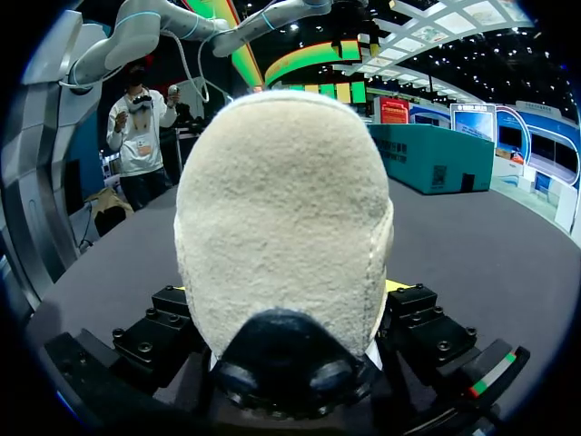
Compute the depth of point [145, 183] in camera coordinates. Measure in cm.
99.0 centimetres.

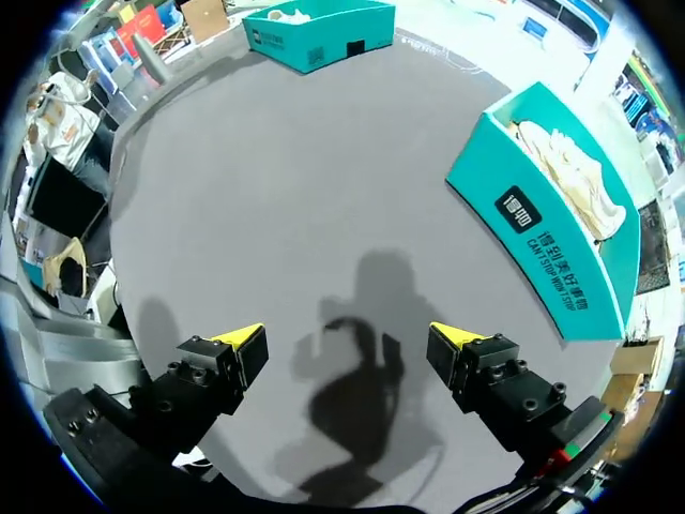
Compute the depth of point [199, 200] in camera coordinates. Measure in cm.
33.0 centimetres.

